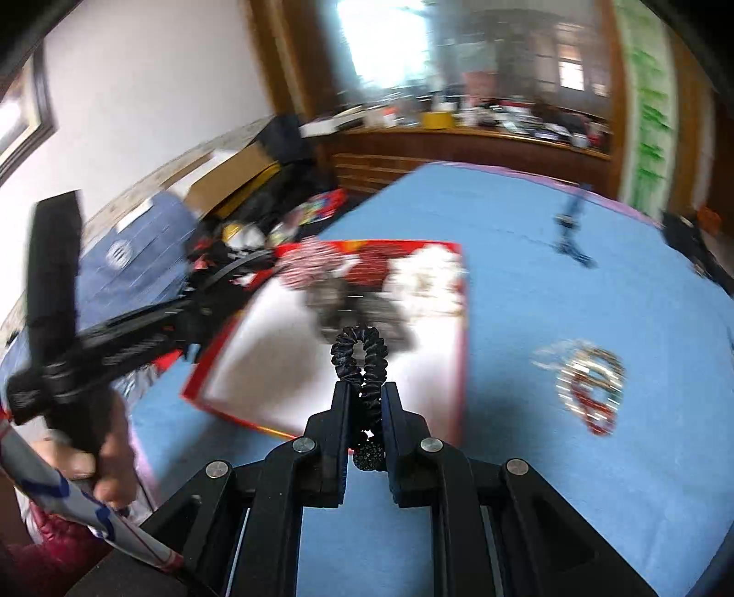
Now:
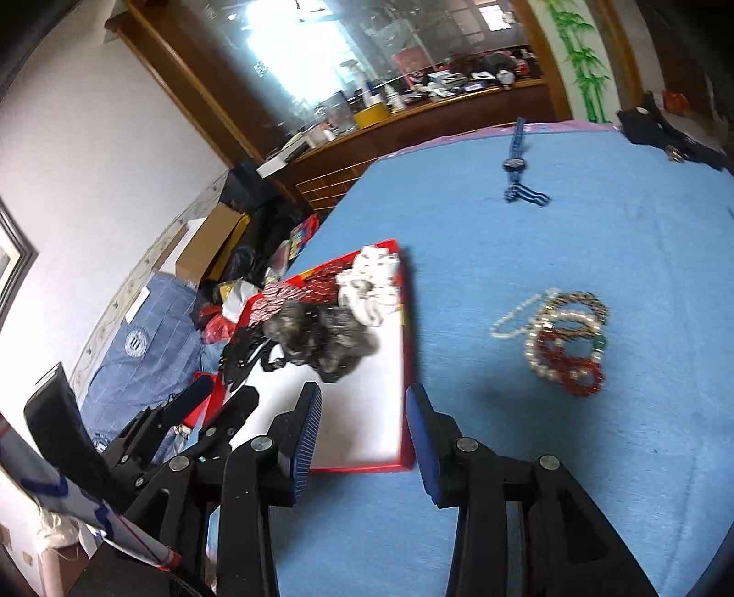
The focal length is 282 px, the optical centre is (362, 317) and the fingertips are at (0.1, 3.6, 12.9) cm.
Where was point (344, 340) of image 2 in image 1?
[389, 329]
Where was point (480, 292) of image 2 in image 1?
[522, 321]
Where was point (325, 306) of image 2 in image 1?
[369, 288]
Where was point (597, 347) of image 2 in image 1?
[613, 399]
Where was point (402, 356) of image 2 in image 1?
[458, 362]
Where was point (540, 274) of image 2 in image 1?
[576, 324]
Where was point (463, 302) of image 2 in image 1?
[508, 326]
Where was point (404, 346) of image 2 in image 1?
[460, 354]
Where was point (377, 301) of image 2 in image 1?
[433, 302]
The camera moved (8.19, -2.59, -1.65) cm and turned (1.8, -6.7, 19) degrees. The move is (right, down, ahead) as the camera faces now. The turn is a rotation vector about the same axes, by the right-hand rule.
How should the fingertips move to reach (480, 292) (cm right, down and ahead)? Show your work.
Same point in image 1: (522, 321)
Lens distortion: too large to triangulate
Estimated depth ~ 26.2 cm
Right of the camera ~ 11.8 cm
Down from the camera ~ -2.5 cm
From the fingertips = (right, down, depth) - fingertips = (11.8, -2.5, 26.2) - (0.1, 3.6, 12.9) = (11.7, -6.1, 13.3) cm
If I closed now, would that point be between the fingertips? no
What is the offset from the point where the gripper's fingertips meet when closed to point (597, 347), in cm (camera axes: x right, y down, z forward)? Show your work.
Same point in image 1: (613, 399)
Lens distortion: too large to triangulate
Estimated depth ~ 16.1 cm
Right of the camera ~ 18.3 cm
Down from the camera ~ 2.4 cm
From the fingertips = (right, down, depth) - fingertips = (18.3, 2.4, 16.1) - (0.1, 3.6, 12.9) = (18.2, -1.2, 3.2) cm
If I closed now, would that point be between the fingertips? no
